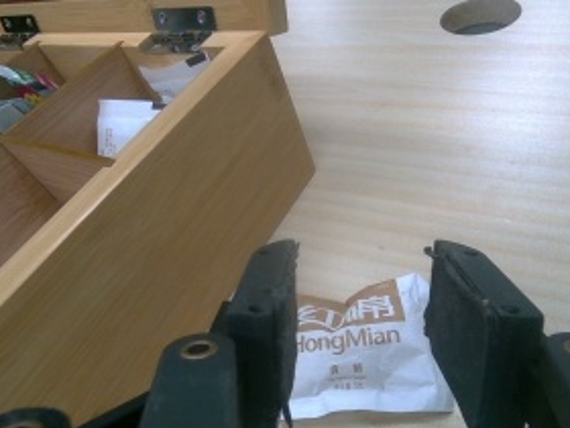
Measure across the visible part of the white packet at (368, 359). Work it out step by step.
Actual span ≈ 4.0 cm
Endpoints: (365, 290), (371, 408)
Span in the image = √((371 − 365)² + (408 − 290)²) = 118 px
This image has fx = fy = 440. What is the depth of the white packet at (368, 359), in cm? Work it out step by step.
Distance from the camera = focal length × actual span ÷ span in the image = 440 × 4.0 ÷ 118 = 14.9 cm
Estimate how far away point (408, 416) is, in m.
0.142
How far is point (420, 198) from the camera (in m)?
0.199
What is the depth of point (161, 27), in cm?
19.8
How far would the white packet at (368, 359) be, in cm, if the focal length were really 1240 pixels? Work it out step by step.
Distance from the camera = focal length × actual span ÷ span in the image = 1240 × 4.0 ÷ 118 = 42.0 cm
